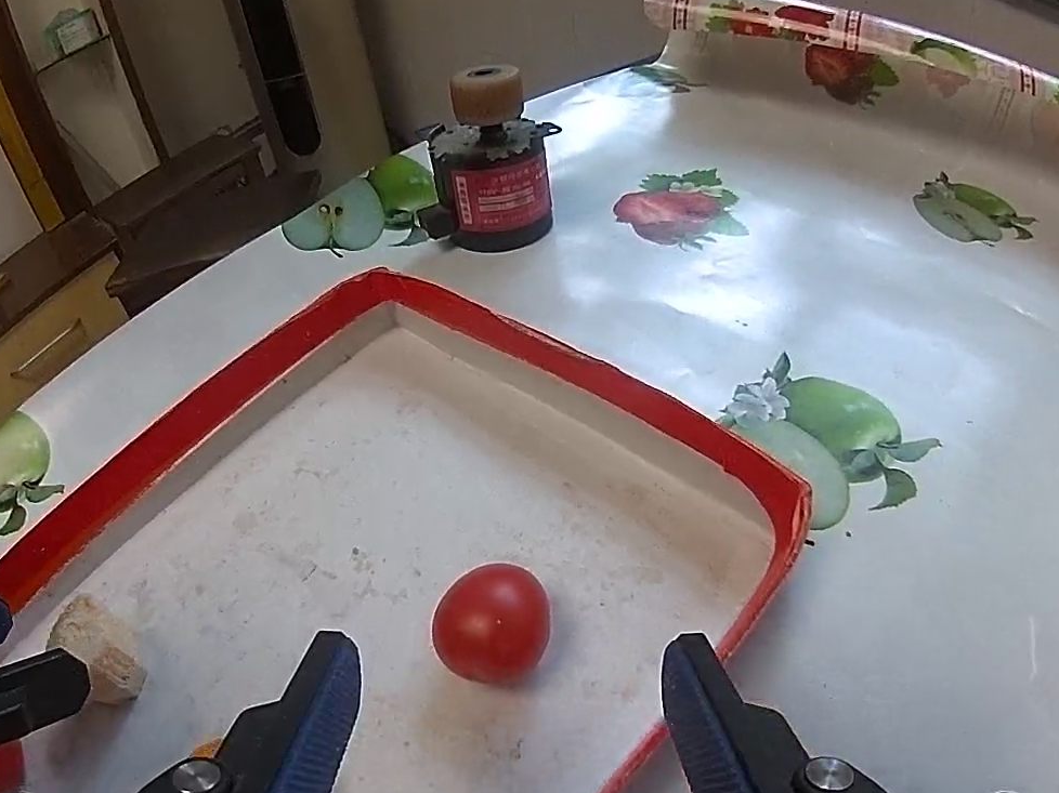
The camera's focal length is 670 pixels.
If the red tomato at (493, 623) were slid to the black motor at (496, 184), which way would it move in the image, down or up?
a: down
b: up
b
Does the black motor at (496, 184) have to move farther from or closer to the camera to get to the red tomato at (493, 623)?
a: closer
b: farther
a
Considering the gripper fingers open to 7.4 cm, is the red tomato at (493, 623) narrow enough to fit between them?
a: No
b: Yes
b
